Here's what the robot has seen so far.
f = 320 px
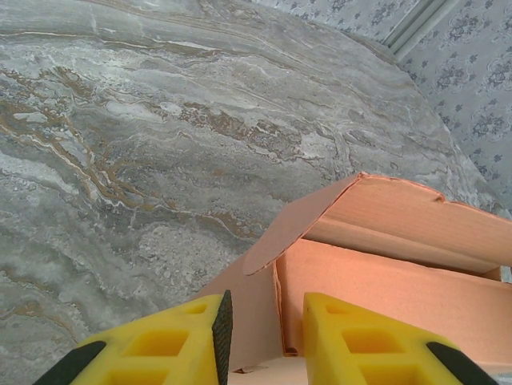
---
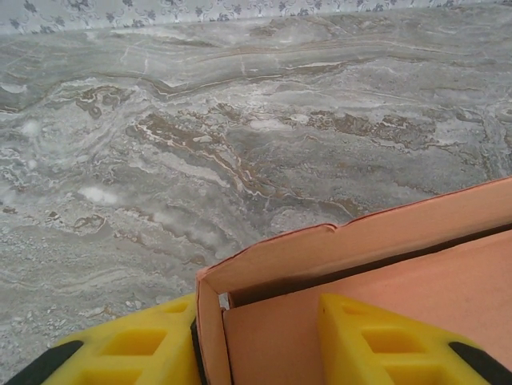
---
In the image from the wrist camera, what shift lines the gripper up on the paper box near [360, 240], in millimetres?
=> right: 26 and up: 23
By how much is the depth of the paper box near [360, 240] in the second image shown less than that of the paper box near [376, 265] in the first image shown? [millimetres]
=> 39
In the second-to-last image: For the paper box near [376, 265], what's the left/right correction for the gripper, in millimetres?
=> right: 45
